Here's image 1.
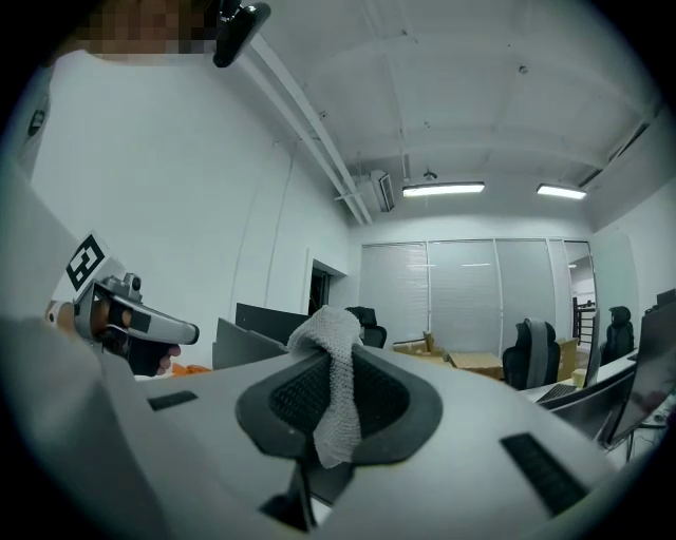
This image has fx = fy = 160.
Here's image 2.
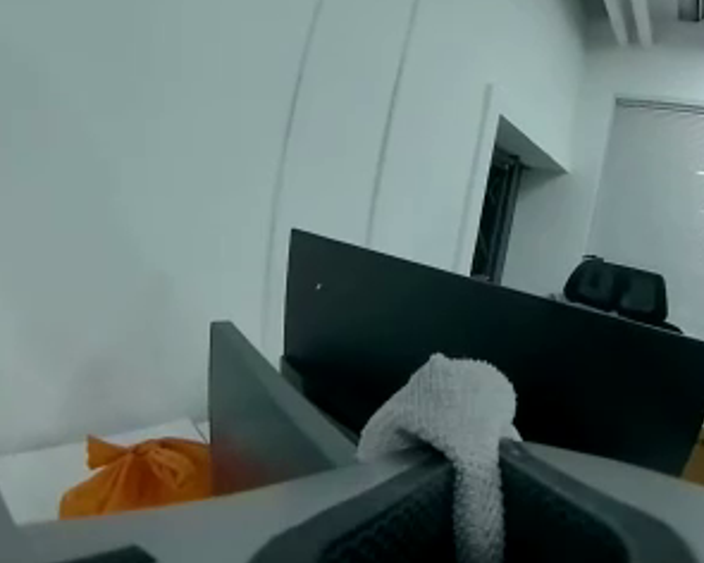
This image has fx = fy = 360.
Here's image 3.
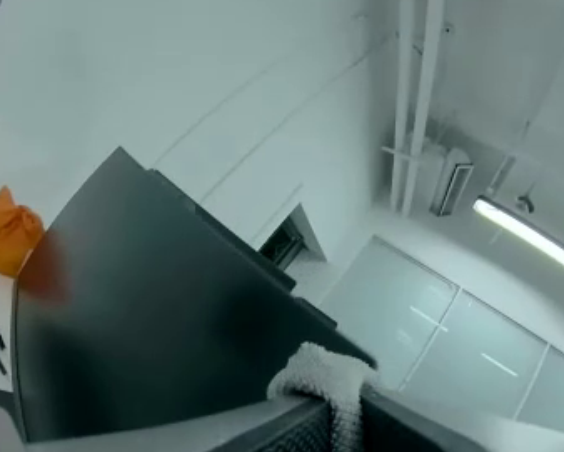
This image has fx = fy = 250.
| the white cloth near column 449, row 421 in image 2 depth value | 0.09m. |
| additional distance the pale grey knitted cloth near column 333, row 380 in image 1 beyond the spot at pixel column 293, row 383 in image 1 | 0.02m. |
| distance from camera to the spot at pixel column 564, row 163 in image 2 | 2.06m. |
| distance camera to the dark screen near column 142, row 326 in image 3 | 0.16m. |
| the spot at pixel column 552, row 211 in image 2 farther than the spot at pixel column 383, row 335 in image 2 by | 1.77m. |
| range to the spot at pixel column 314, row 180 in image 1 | 2.02m. |
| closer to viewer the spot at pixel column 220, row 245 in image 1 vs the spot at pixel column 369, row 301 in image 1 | The spot at pixel column 220, row 245 in image 1. |
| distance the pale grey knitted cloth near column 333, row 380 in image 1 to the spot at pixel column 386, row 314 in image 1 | 2.69m. |
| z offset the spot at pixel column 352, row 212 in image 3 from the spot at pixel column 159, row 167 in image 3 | 1.66m. |
